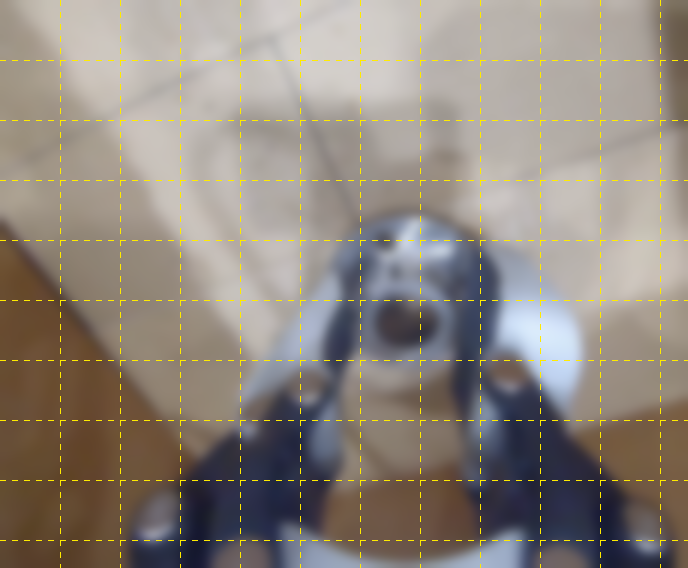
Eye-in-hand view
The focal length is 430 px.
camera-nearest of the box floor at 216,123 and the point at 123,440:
box floor at 216,123
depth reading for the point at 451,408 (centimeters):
17
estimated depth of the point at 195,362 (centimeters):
17
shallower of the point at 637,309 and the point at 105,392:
point at 637,309
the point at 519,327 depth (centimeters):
9
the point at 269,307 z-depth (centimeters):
16
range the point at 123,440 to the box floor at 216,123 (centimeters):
12
